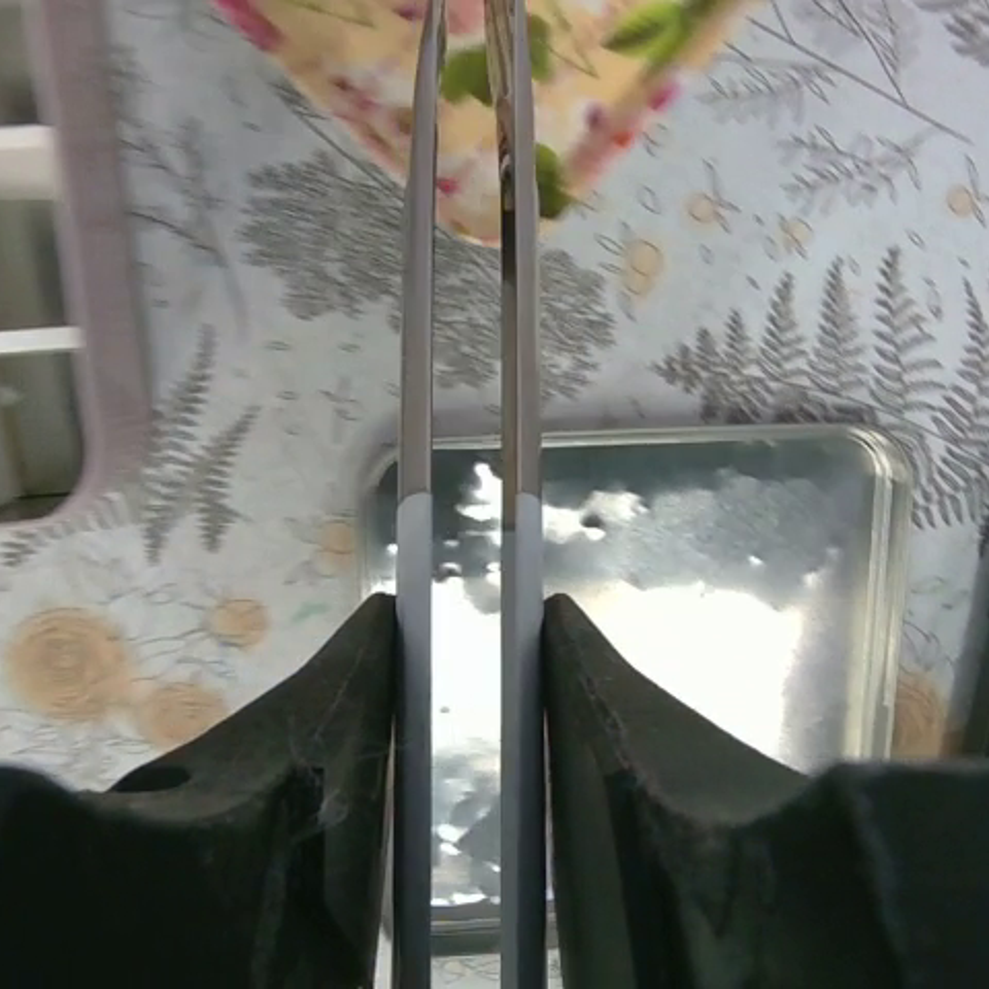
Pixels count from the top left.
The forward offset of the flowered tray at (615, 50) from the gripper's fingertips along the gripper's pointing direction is 195 millimetres.
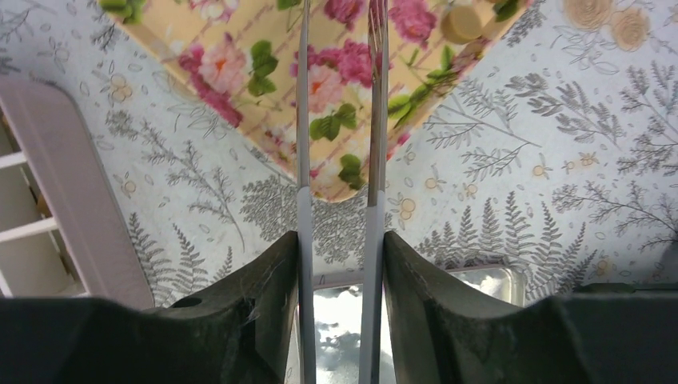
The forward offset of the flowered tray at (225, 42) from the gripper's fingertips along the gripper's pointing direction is 145 millimetres.
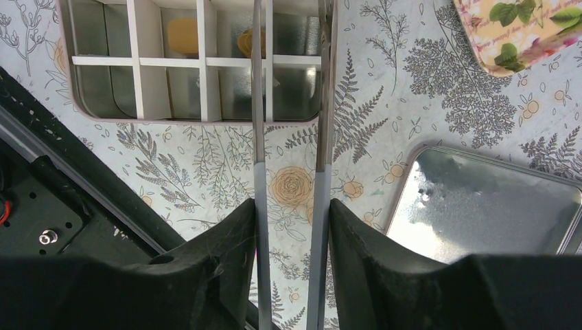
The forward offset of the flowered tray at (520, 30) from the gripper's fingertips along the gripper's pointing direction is 166 millimetres.
